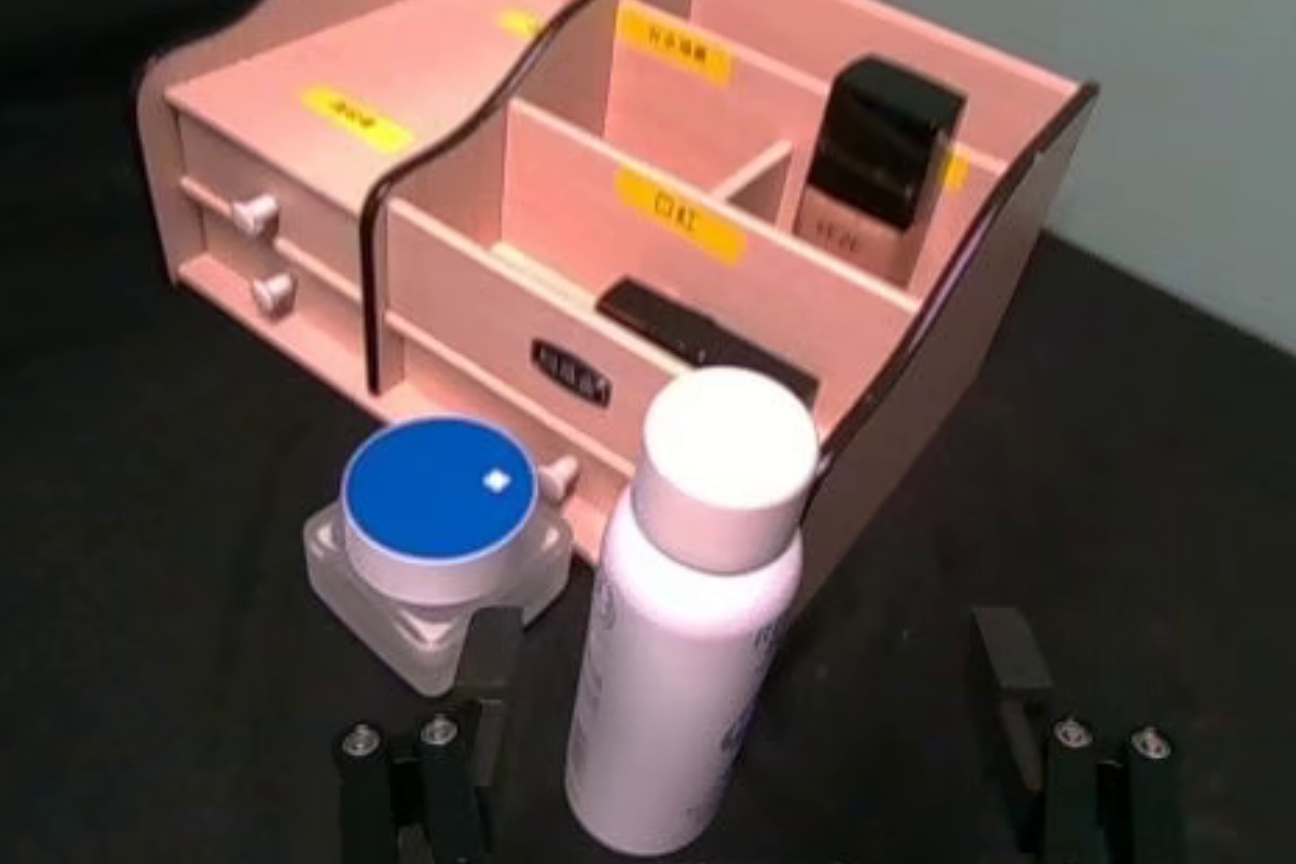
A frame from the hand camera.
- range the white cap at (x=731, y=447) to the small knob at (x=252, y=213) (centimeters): 23.5
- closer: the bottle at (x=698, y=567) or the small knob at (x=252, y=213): bottle
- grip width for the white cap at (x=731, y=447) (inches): 1.3
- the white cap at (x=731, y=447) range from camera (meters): 0.213
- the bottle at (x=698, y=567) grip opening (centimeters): 4.0
